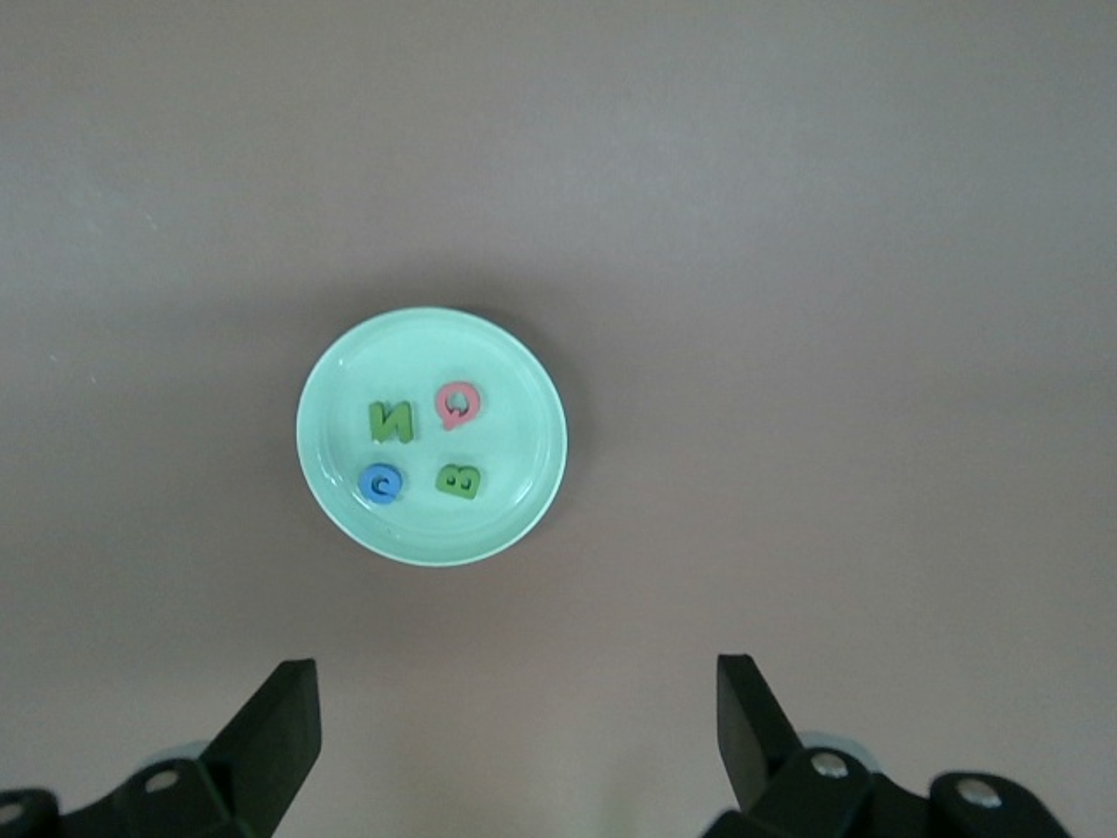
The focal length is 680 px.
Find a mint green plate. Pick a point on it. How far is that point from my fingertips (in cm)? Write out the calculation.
Where the fingertips would meet: at (518, 667), depth ≈ 16.4 cm
Mint green plate: at (405, 353), depth ≈ 49.9 cm
Ahead = object depth - fingertip depth = 49.9 - 16.4 = 33.5 cm
Right of the fingertips ≈ -10.5 cm
Down from the fingertips ≈ -11.0 cm
Distance = √(ahead² + right² + down²) = √(33.5² + (-10.5)² + (-11.0)²) = 36.8 cm
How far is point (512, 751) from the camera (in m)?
0.598
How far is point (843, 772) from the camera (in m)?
0.101
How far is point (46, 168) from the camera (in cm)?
46.4
